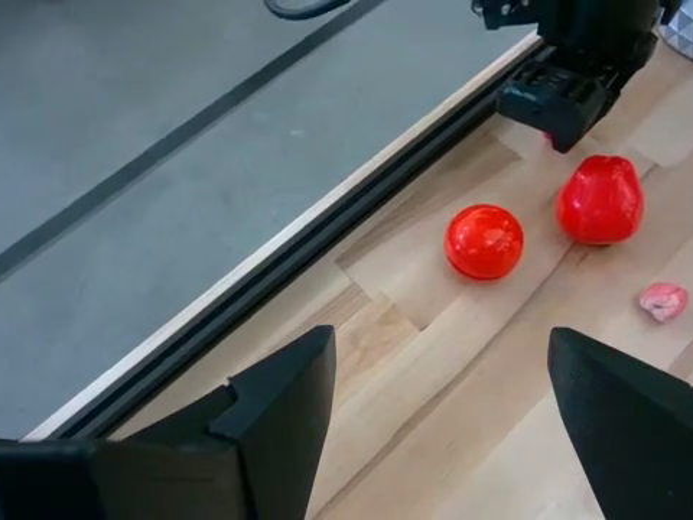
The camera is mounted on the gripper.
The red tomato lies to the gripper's right.
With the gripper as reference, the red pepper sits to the right.
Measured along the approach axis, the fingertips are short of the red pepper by two hundred ten millimetres.
